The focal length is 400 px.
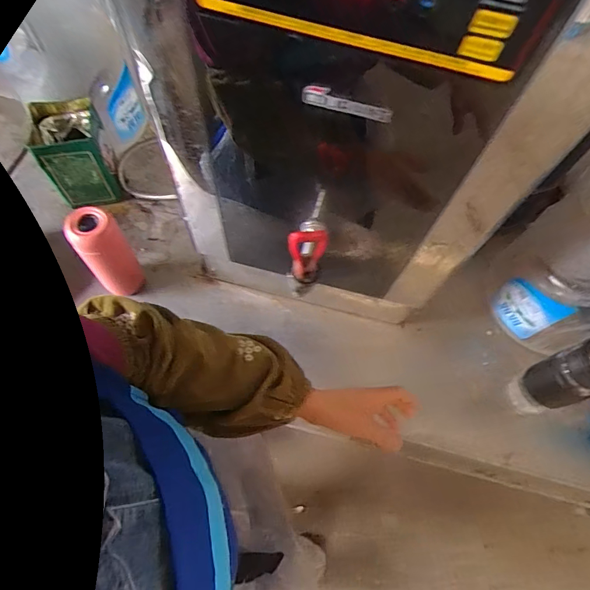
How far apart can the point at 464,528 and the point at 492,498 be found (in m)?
0.132

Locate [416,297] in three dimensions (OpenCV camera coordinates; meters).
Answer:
(0.189, 0.003, 0.622)

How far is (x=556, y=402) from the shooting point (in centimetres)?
61.9

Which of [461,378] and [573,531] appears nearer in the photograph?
[461,378]

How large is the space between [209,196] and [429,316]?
1.575ft

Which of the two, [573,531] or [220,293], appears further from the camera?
[573,531]

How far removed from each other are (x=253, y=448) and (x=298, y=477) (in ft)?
2.126

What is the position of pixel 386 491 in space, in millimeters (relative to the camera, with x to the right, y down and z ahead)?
(302, 645, 1313)

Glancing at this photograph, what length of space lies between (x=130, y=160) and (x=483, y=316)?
0.764 metres

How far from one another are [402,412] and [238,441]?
0.936 ft

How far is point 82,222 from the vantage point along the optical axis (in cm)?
56.2

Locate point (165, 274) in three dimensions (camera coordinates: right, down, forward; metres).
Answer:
(-0.238, -0.037, 0.732)

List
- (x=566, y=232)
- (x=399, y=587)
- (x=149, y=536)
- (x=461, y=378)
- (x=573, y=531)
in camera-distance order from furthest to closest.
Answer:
(x=573, y=531), (x=399, y=587), (x=461, y=378), (x=566, y=232), (x=149, y=536)

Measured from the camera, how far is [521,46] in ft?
0.889

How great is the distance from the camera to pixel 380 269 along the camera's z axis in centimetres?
60.9

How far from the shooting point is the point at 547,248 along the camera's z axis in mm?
681

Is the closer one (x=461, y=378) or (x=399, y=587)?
(x=461, y=378)

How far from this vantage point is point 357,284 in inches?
24.92

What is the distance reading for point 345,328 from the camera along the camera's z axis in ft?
2.452

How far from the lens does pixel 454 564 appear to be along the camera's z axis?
4.067 ft

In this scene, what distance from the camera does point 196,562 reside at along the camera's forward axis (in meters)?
0.290

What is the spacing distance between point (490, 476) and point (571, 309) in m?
0.853

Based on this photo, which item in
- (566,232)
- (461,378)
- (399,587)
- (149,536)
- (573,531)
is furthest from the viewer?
(573,531)
